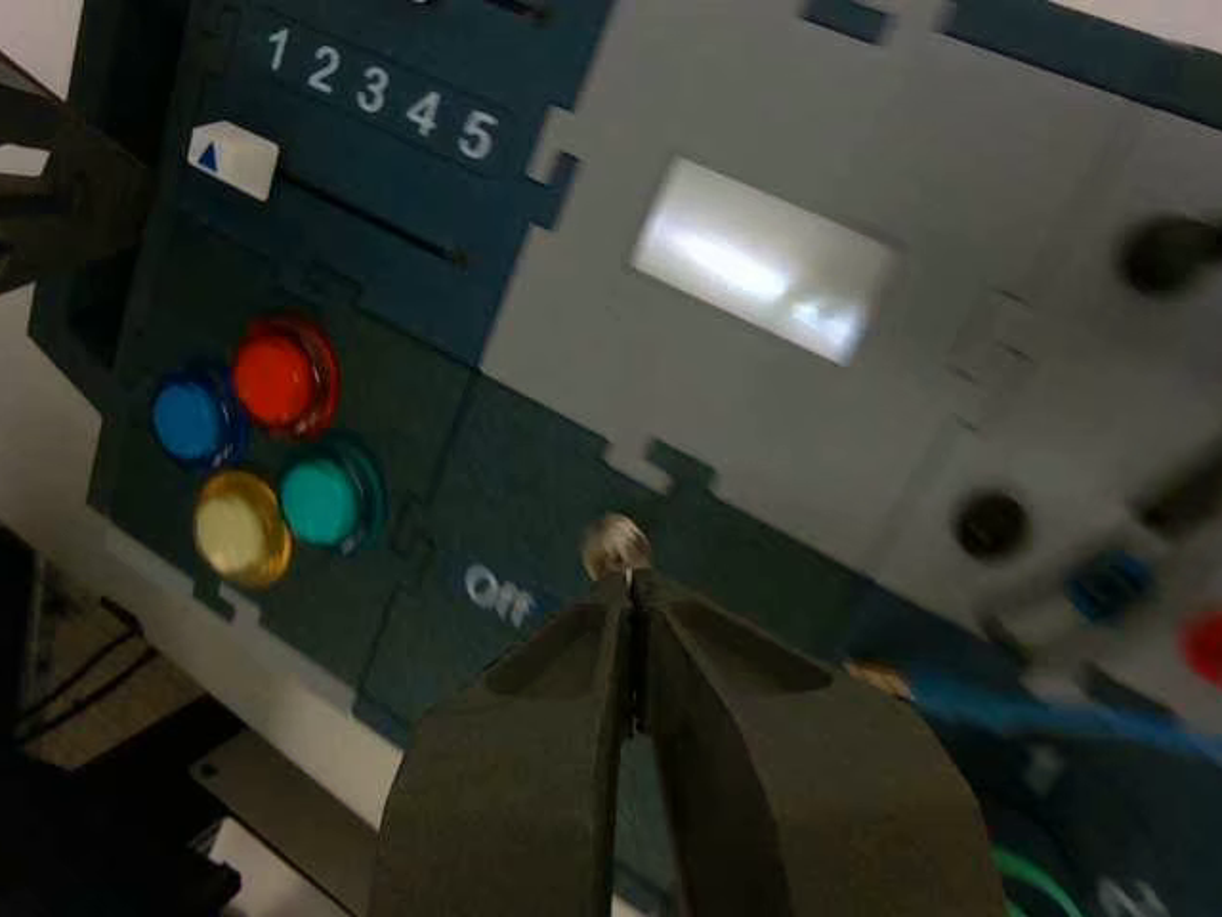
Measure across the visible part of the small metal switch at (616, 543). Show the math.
Real size ≈ 1.6 cm
Edges: (581, 552), (646, 536)
Size in the image = √((646 - 581)² + (552 - 536)²) = 67 px
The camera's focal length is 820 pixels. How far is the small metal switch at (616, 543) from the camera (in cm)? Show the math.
Distance from the camera = focal length × real size / size in the image = 820 × 1.6 / 67 = 19.6 cm
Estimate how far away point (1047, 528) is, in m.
0.156
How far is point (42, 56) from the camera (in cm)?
27.3
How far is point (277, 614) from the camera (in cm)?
23.1
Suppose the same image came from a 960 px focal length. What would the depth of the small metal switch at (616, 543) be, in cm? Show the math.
Distance from the camera = focal length × real size / size in the image = 960 × 1.6 / 67 = 22.9 cm
